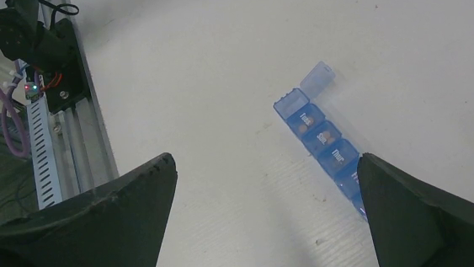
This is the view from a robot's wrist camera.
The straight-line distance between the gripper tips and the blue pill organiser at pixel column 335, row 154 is 21 centimeters.
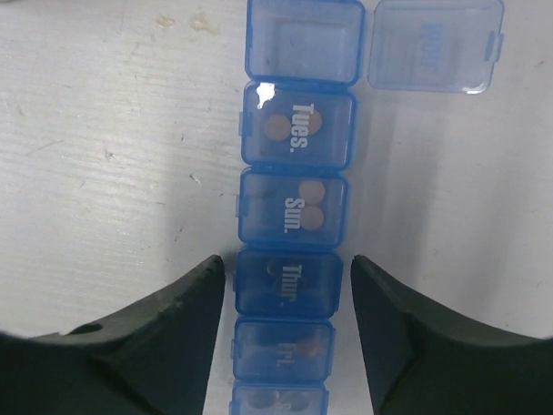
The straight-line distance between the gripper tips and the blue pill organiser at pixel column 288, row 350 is 3 centimeters.
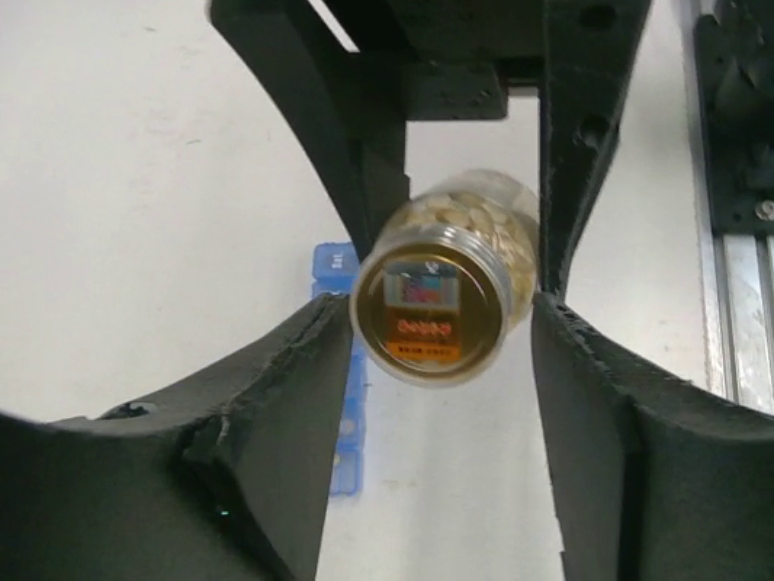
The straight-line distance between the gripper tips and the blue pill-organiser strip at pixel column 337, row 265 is 27 centimeters.
